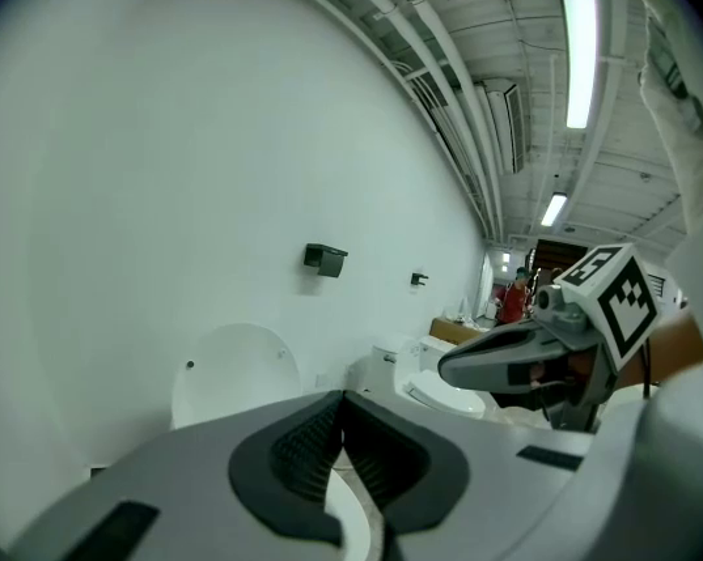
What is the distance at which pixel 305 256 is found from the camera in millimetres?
839

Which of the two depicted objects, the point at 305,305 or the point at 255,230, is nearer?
the point at 255,230

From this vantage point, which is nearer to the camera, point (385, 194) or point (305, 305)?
point (305, 305)

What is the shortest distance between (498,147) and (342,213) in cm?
187.0

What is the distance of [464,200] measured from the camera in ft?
7.985

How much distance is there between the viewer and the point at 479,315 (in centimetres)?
477.1

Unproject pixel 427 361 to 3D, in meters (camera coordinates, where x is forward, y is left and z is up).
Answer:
(1.588, -0.669, -0.700)

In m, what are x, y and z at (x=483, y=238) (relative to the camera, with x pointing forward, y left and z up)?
(3.966, -2.940, 0.964)

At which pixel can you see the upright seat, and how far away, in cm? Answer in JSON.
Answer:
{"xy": [232, 370], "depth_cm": 41.2}

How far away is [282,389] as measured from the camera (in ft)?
1.641

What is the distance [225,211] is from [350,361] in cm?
109.5

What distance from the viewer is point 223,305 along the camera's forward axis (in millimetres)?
631

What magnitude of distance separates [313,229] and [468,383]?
2.725ft

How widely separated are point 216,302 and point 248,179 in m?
0.452

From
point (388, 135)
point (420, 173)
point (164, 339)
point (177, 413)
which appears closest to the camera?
point (177, 413)

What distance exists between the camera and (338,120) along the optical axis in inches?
32.56

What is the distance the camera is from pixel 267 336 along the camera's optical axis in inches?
19.07

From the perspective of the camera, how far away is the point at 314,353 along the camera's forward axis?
99.7cm
